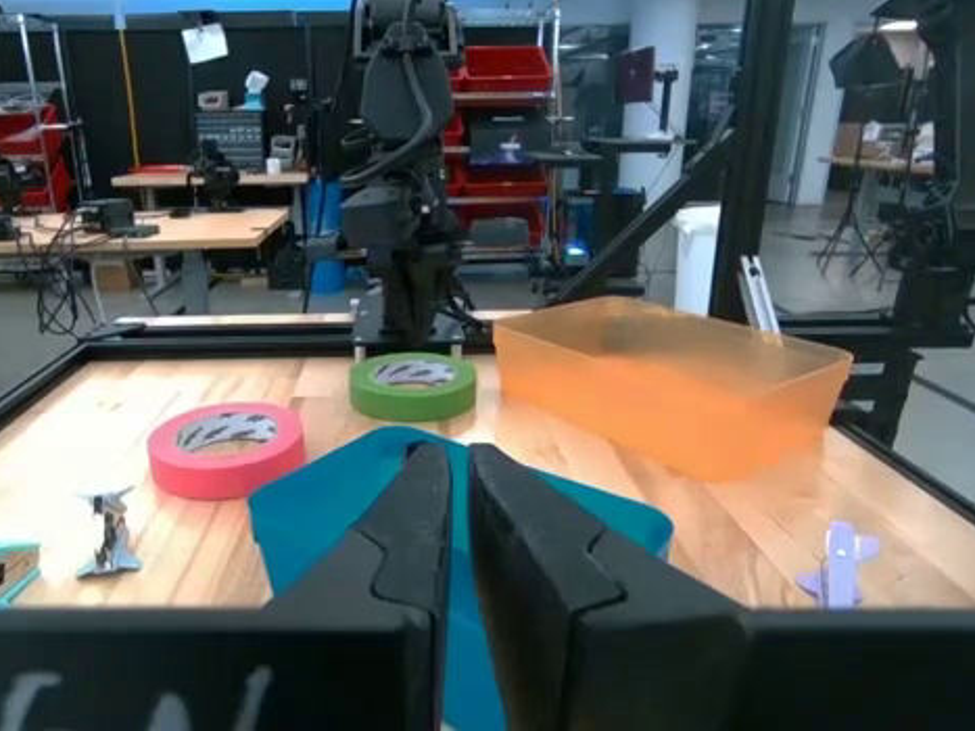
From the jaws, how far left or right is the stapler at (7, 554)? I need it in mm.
left by 248

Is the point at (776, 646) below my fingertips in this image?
yes

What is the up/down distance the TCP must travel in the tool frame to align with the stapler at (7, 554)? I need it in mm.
down by 192

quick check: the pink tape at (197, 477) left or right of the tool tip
left

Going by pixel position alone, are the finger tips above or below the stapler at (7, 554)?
above

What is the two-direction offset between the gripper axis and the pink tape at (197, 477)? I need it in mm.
left by 152 / down by 180

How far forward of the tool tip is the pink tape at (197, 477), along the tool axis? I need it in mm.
317

